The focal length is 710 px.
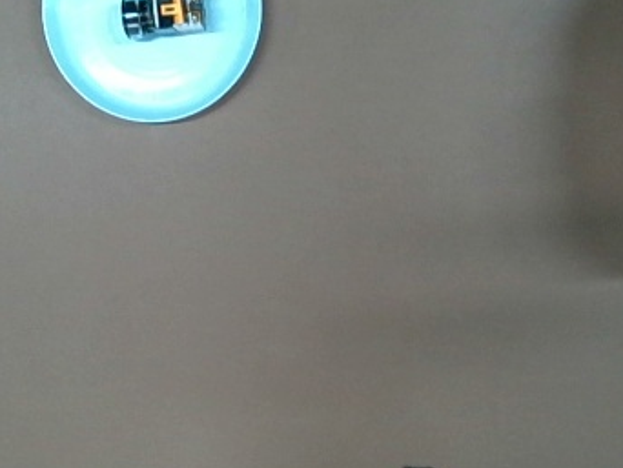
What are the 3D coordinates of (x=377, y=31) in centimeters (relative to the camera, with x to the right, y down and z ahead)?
(5.5, -17.2, 61.0)

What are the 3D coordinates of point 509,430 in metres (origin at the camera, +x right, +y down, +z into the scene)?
(0.178, 0.179, 0.662)

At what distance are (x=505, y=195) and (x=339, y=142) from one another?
0.15m

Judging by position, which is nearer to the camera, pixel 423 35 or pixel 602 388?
pixel 423 35

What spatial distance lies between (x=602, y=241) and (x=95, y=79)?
1.516 feet

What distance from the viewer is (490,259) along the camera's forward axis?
64.0cm

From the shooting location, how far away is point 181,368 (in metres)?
0.64

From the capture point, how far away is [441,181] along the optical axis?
62.9cm

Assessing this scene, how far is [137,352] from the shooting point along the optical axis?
2.079 feet

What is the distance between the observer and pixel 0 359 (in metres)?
0.63

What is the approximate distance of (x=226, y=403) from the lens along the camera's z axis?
64.4 centimetres

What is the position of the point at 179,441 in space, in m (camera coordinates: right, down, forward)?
(-0.123, 0.194, 0.647)

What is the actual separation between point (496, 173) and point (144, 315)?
33.5 centimetres

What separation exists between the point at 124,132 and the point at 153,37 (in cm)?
8.5

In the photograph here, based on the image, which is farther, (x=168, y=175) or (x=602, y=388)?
(x=602, y=388)

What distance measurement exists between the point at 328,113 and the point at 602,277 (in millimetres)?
280

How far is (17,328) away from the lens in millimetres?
625

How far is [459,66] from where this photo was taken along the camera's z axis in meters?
0.62

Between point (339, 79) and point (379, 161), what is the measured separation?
7.9cm

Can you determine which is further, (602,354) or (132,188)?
(602,354)

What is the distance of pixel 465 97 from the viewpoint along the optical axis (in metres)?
0.62
